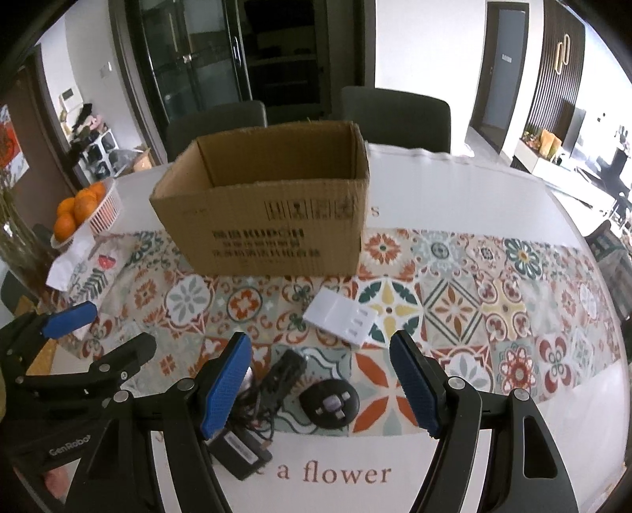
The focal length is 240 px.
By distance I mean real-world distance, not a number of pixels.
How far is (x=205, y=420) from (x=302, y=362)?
0.596ft

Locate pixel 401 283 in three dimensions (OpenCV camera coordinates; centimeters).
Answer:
(10.9, 1.5, 31.1)

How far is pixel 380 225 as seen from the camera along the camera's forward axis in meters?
0.373

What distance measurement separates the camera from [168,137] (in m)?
0.589

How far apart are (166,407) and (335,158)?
341mm

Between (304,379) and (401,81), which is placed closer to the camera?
(304,379)

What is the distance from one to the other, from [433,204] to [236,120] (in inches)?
21.76

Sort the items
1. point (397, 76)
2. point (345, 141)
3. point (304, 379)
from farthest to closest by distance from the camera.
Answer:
1. point (397, 76)
2. point (345, 141)
3. point (304, 379)

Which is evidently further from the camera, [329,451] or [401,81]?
[401,81]

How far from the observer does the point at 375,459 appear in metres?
0.191

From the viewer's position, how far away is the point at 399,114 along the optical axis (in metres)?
0.606

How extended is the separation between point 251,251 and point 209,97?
5.084ft

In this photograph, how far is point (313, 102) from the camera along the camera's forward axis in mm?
2095

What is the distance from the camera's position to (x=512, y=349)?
0.239m

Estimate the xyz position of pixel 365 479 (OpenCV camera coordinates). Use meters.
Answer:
(0.047, 0.213, 0.179)

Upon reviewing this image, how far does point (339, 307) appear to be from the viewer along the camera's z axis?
27.9 cm

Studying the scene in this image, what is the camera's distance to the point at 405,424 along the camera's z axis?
210 mm

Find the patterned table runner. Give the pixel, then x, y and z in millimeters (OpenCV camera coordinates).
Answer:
(454, 276), at (193, 7, 312)
